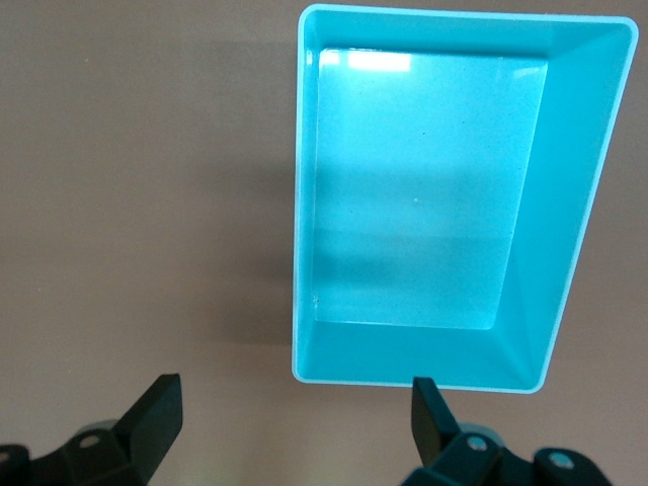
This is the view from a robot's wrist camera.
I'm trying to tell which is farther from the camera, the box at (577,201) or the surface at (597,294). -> the surface at (597,294)
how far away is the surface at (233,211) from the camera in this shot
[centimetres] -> 42.8 centimeters
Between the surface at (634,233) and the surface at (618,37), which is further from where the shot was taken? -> the surface at (634,233)
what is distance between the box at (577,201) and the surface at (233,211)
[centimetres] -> 32.9 centimeters
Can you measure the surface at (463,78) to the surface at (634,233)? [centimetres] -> 25.9 centimeters
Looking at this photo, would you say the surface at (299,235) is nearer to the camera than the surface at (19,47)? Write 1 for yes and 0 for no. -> 1
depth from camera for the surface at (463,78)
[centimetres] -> 38.0 centimeters
